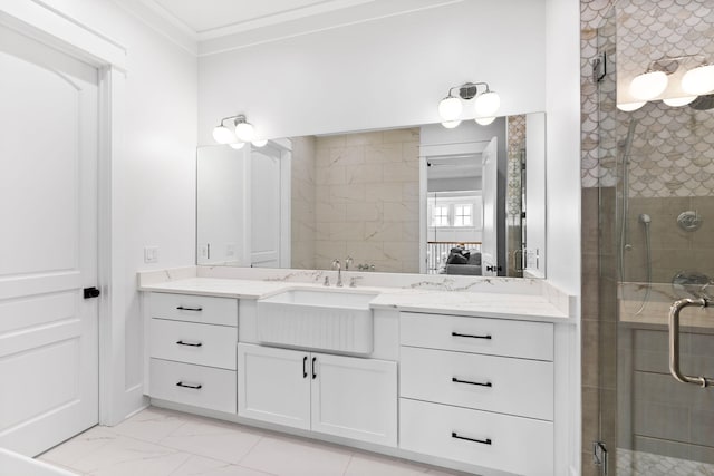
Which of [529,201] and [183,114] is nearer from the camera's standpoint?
[529,201]

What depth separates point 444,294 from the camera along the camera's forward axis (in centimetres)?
202

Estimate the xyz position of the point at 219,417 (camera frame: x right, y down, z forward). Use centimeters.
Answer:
(-86, 111, 212)

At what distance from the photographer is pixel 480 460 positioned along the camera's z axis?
5.19ft

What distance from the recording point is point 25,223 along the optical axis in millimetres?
1717

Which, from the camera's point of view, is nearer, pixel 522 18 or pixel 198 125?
pixel 522 18

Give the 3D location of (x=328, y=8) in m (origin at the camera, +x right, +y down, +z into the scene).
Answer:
(-0.20, -1.59, 2.36)

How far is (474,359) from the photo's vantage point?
1.60 m

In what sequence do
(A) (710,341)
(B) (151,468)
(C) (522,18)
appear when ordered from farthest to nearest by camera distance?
(C) (522,18)
(B) (151,468)
(A) (710,341)

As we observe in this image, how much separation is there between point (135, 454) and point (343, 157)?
2095 mm

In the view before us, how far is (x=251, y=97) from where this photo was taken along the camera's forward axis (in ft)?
8.56

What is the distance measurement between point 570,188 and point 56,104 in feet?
8.63

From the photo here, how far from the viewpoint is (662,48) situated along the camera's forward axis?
45.9 inches

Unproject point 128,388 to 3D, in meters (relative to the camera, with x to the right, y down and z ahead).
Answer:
(-1.44, 0.95, 2.16)

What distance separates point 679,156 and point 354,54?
1911 millimetres

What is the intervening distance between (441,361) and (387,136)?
145cm

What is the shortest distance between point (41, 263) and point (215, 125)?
1482mm

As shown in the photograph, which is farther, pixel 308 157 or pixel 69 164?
pixel 308 157

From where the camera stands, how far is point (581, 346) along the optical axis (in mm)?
1377

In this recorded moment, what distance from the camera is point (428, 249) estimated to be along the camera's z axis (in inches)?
87.4

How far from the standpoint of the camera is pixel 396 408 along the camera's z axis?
170 centimetres

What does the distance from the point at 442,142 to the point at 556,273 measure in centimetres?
103

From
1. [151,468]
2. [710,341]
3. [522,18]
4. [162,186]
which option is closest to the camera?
[710,341]
